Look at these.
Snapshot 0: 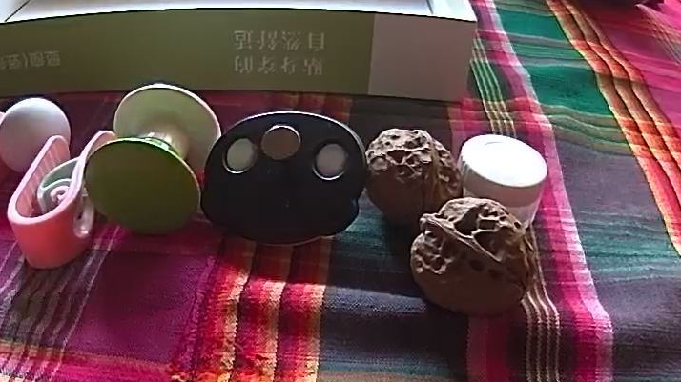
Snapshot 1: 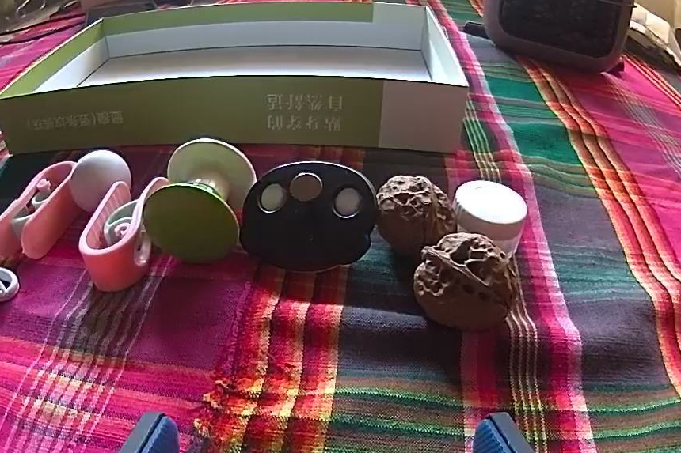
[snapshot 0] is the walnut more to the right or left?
Right.
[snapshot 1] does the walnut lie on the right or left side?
Right.
